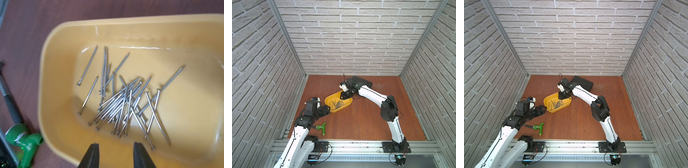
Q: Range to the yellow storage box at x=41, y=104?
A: Looks like 18.8 cm.
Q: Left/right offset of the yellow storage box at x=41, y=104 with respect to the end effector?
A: I'd say 10.9 cm to the left.
